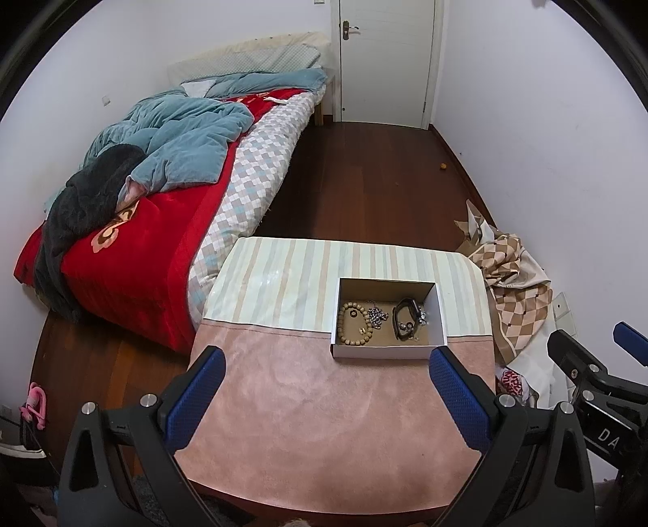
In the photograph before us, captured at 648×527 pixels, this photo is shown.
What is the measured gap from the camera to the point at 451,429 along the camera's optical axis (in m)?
0.325

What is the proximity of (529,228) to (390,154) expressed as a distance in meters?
1.194

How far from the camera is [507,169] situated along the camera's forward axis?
3.119ft

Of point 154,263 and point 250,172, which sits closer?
point 154,263

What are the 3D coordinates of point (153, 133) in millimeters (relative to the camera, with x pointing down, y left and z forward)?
(-613, 746, 749)

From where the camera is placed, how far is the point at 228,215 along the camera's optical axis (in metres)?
0.603

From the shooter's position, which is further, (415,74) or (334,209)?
(415,74)

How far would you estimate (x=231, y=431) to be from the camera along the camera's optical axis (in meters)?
0.335

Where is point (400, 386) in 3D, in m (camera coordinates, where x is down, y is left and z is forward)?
(0.189, -0.126, 0.379)

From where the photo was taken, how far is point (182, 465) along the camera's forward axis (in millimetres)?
283

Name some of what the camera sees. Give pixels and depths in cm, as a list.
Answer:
- striped cloth (284, 276): 51.4 cm

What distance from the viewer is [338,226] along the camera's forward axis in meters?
1.239

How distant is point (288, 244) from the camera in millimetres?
567

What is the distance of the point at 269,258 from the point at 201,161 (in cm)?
41.1

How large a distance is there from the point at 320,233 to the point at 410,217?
50.3cm

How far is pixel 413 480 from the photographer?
11.01 inches

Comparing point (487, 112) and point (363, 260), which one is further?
point (487, 112)

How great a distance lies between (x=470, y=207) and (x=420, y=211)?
14.98 inches
